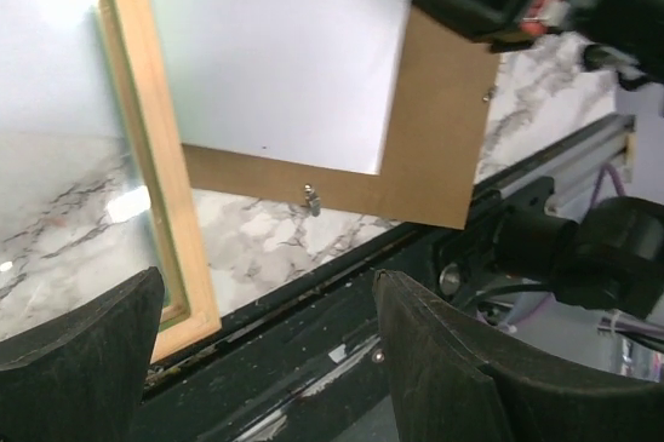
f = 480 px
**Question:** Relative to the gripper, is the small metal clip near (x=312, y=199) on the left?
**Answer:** no

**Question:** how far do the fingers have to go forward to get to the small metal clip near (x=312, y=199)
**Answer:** 131 mm

